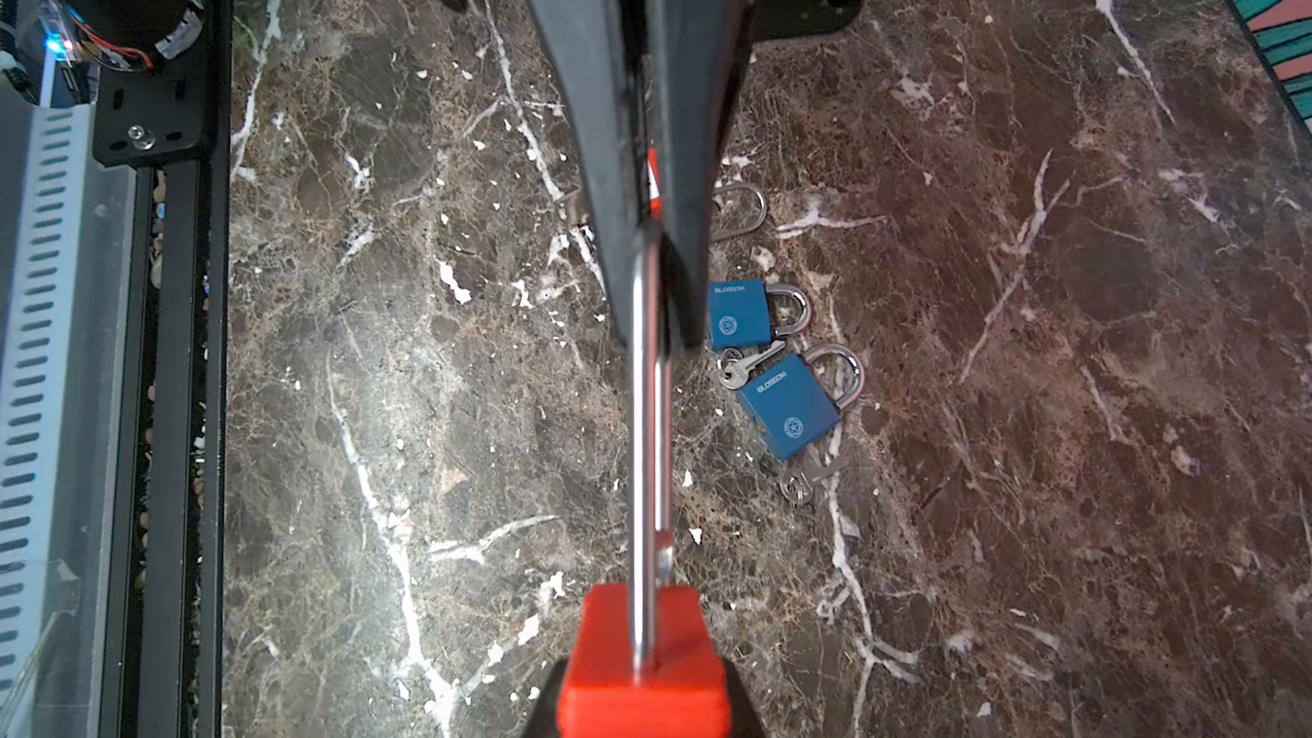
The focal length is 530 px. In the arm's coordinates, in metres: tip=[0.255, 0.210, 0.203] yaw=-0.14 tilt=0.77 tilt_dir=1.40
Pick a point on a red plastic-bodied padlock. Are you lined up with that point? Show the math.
Red plastic-bodied padlock: at (643, 714)
Where the gripper would land if it went straight down: (630, 687)
Error right in the image ≈ 0.002 m
Error up in the image ≈ 0.002 m
Image right, in the arm's axes = (cos(yaw), sin(yaw)) = (cos(-0.14), sin(-0.14)) = (0.990, -0.140)
Image up, in the arm's axes = (-sin(yaw), cos(yaw)) = (0.140, 0.990)
Move = error right × image right + error up × image up = 0.002 × (0.990, -0.140) + 0.002 × (0.140, 0.990) = (0.002, 0.002) m
New position = tip + move = (0.255, 0.210) + (0.002, 0.002) = (0.257, 0.212) m
Distance to move = √(0.002² + 0.002²) = 0.003 m
Lined up (within 0.02 m)? 0.003 < 0.02, so yes
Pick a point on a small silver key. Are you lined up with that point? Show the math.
Small silver key: at (745, 367)
Where the gripper would land if it went straight down: (630, 687)
Error right in the image ≈ 0.073 m
Error up in the image ≈ 0.120 m
Image right, in the arm's axes = (cos(yaw), sin(yaw)) = (cos(-0.14), sin(-0.14)) = (0.990, -0.140)
Image up, in the arm's axes = (-sin(yaw), cos(yaw)) = (0.140, 0.990)
Move = error right × image right + error up × image up = 0.073 × (0.990, -0.140) + 0.120 × (0.140, 0.990) = (0.089, 0.109) m
New position = tip + move = (0.255, 0.210) + (0.089, 0.109) = (0.344, 0.319) m
Distance to move = √(0.089² + 0.109²) = 0.141 m
Lined up (within 0.02 m)? 0.141 ≥ 0.02, so no
